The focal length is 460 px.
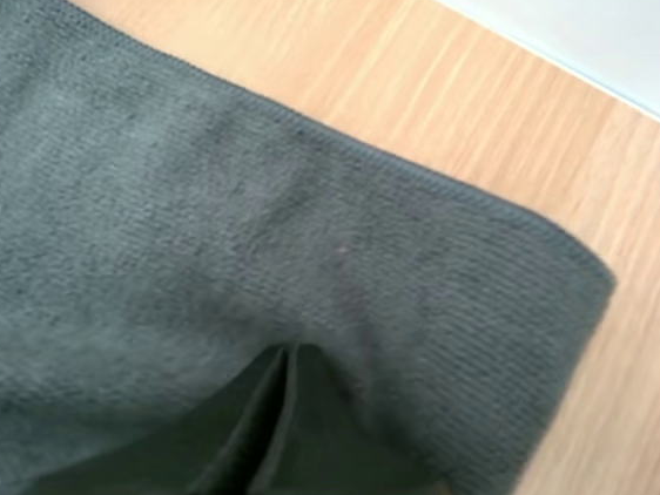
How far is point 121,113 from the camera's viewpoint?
13.8cm

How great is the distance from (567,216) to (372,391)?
0.08 m

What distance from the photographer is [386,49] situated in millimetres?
147

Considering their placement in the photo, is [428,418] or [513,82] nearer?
[428,418]

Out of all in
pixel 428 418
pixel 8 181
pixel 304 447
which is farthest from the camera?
pixel 8 181

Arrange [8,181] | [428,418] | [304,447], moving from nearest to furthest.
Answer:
[304,447] < [428,418] < [8,181]

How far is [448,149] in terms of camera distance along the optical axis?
0.456 ft

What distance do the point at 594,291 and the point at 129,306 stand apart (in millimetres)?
128

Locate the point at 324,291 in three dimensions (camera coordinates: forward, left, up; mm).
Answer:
(121, 1, -12)

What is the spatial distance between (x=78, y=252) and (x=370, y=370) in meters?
0.09

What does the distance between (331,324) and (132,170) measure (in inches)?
2.80

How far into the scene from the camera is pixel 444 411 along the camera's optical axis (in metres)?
0.11

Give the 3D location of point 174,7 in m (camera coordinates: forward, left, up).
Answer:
(0.151, 0.052, 0.080)

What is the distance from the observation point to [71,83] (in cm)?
14.1

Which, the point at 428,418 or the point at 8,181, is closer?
the point at 428,418

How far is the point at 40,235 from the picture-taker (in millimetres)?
127

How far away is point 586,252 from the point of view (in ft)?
0.41

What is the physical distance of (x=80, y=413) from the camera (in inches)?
4.56

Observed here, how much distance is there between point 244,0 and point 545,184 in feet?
0.38

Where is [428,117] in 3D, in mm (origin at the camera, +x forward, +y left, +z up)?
(142, -31, 41)

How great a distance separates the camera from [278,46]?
14.8 centimetres

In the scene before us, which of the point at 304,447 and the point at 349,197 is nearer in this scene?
the point at 304,447

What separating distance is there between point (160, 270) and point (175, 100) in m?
0.06
